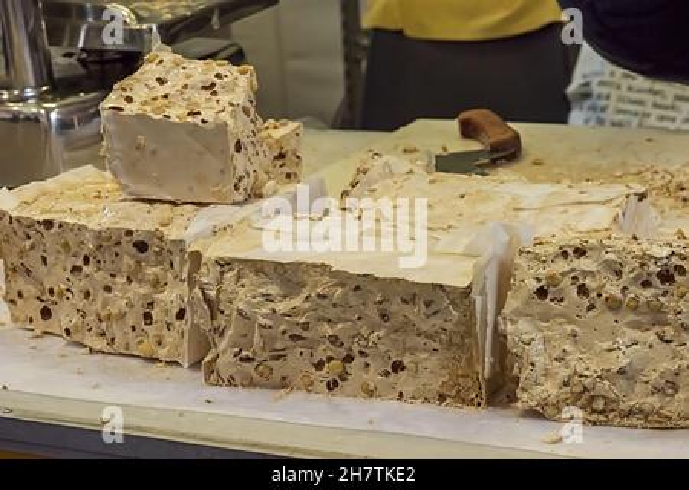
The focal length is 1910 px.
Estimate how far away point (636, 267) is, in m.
1.652
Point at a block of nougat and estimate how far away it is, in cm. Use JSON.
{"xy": [383, 294], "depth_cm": 172.5}
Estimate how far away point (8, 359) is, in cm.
189.5
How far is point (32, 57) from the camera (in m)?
2.201
